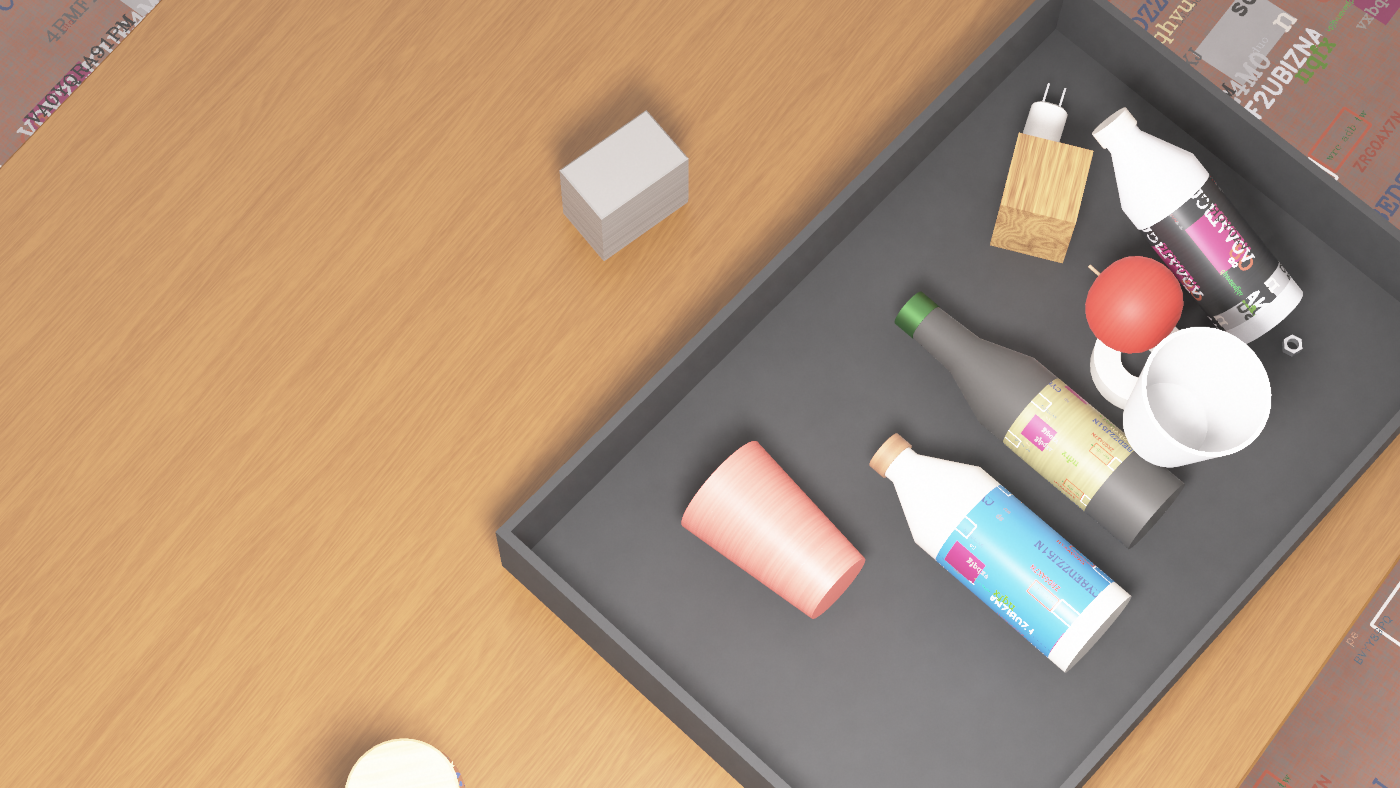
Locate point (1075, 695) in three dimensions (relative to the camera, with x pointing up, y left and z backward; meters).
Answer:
(-0.208, -0.259, -1.861)

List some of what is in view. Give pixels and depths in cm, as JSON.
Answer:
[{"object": "block", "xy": [1041, 197], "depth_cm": 192.2}]

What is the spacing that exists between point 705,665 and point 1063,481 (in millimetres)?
280

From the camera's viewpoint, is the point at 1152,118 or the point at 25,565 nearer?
the point at 25,565

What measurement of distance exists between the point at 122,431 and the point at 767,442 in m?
0.462

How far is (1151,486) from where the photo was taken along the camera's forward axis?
1854 mm

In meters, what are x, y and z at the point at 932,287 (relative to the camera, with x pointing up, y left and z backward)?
(0.078, -0.170, -1.972)

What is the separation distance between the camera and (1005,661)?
186.9 cm

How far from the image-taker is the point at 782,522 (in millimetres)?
1829

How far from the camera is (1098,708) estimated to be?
1.858m

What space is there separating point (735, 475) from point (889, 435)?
5.83 inches

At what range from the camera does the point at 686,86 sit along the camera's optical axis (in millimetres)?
2033

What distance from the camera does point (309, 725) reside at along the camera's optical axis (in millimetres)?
1851

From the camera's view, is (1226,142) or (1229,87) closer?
(1226,142)

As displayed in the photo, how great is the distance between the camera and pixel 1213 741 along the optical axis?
72.95 inches

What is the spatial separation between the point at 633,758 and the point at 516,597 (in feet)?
0.464

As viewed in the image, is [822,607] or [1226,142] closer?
[822,607]

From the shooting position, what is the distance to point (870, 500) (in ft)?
6.271
